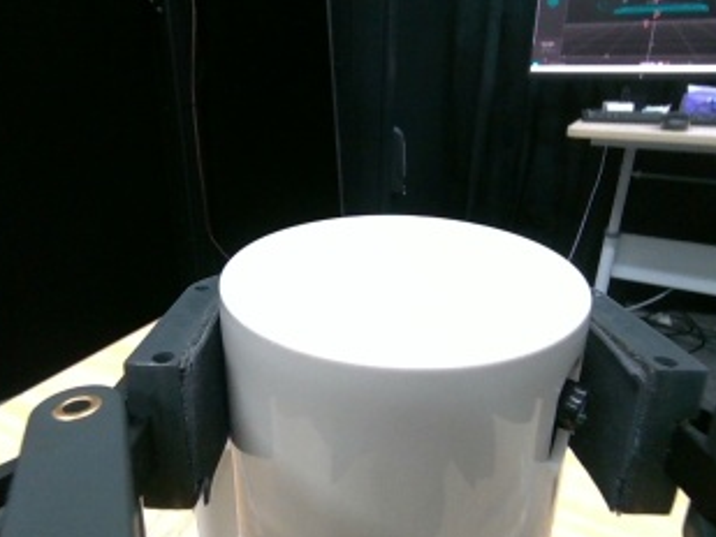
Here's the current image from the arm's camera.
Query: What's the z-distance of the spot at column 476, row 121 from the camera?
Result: approx. 187.2cm
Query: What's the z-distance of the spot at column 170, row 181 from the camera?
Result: approx. 141.6cm
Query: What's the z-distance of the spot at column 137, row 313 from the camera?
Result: approx. 141.5cm
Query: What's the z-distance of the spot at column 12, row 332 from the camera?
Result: approx. 114.0cm
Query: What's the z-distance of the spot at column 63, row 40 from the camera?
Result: approx. 110.2cm
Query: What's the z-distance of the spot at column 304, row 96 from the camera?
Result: approx. 122.6cm
